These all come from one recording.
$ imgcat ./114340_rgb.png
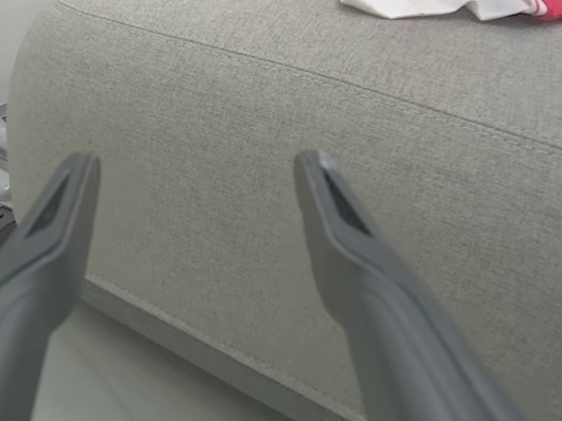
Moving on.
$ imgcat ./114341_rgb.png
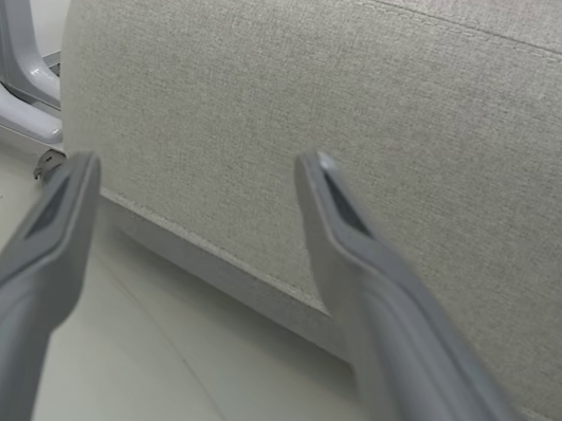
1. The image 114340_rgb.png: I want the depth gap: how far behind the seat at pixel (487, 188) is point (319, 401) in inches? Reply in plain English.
Point (319, 401) sits 4.6 inches further back.
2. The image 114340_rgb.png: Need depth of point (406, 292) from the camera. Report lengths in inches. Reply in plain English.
I'd say 2.8 inches.
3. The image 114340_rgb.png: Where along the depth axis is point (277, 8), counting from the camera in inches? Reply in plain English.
Maybe 12.6 inches.
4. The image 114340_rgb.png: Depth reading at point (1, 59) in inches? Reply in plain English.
Point (1, 59) sits about 25.7 inches away.
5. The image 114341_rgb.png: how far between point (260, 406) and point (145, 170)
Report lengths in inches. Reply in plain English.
They're about 8.7 inches apart.
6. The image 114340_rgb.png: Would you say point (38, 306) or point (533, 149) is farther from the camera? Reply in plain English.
Point (533, 149) is further.
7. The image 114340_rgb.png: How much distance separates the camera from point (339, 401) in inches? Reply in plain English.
That's 14.6 inches.
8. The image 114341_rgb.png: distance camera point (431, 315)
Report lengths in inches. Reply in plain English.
Maybe 2.7 inches.
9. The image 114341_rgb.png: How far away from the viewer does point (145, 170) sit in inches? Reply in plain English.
15.9 inches from the camera.
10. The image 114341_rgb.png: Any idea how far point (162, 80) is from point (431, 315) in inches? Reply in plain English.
About 12.3 inches.
